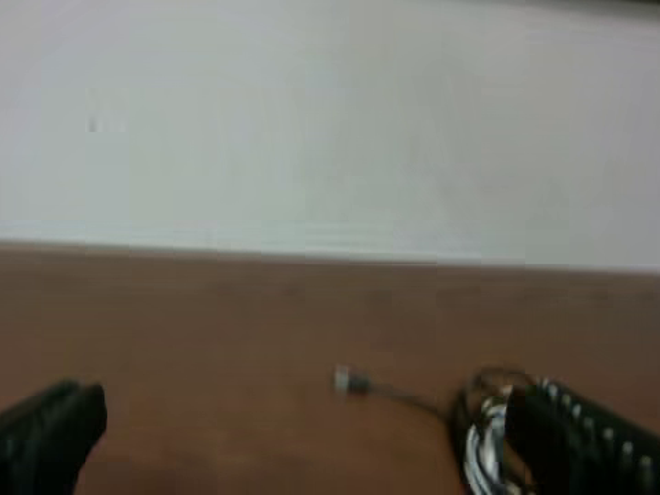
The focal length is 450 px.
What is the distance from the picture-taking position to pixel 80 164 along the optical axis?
0.548 metres

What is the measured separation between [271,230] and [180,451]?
0.342 metres

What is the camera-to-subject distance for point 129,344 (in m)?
0.429

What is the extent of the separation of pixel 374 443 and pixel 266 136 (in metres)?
0.382

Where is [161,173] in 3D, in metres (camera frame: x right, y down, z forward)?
(-0.219, -0.095, 0.568)

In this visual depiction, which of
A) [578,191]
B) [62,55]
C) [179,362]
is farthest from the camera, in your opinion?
[578,191]

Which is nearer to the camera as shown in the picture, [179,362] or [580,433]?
[580,433]

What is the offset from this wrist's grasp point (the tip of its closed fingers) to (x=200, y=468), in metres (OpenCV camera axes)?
(-0.089, 0.127, 0.224)

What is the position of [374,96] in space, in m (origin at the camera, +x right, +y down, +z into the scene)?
(0.056, -0.191, 0.570)

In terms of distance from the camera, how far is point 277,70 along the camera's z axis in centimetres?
54.0

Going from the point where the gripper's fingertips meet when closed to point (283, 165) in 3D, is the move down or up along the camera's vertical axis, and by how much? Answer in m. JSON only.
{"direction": "up", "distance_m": 0.142}

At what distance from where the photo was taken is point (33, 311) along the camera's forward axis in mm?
455

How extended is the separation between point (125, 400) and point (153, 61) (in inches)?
14.98

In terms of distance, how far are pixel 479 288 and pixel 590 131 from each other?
0.267m

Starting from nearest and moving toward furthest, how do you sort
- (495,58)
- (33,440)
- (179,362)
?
(33,440) < (179,362) < (495,58)

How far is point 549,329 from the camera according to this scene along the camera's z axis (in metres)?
0.558

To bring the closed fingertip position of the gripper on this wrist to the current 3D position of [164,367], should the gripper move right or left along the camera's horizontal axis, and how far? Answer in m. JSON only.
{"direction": "left", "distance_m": 0.148}

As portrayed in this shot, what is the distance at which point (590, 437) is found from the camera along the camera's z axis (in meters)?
0.078

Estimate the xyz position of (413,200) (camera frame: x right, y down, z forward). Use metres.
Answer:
(0.116, -0.067, 0.634)

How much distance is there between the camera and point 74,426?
0.089 meters

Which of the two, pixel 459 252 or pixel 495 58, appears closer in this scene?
pixel 495 58

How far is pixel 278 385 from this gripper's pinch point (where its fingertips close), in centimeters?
32.7

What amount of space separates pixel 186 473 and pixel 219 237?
351 millimetres

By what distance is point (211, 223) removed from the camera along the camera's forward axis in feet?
1.980

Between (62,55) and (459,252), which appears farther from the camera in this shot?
(459,252)

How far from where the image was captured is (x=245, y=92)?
0.544 metres

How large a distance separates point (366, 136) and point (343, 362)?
29.7 cm
